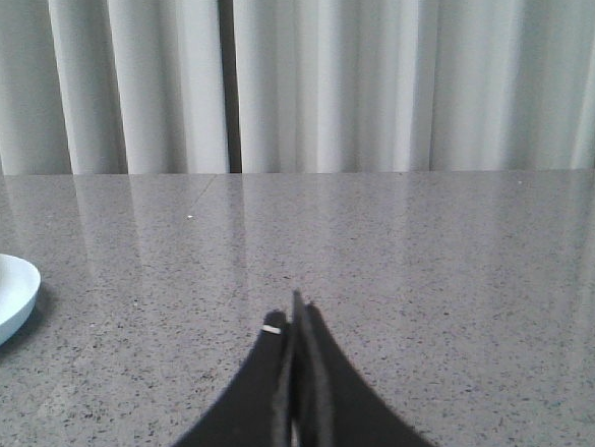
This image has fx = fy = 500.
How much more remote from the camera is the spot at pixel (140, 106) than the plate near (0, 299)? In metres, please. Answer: Looks like 0.367 m.
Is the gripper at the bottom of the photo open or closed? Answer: The gripper looks closed.
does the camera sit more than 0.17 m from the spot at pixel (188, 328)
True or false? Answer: true
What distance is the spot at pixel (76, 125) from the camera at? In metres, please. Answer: About 0.737 m.
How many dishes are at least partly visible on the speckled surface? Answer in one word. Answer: One
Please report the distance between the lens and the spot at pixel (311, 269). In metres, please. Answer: Approximately 0.426 m.
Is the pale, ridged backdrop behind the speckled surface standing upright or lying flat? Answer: standing upright
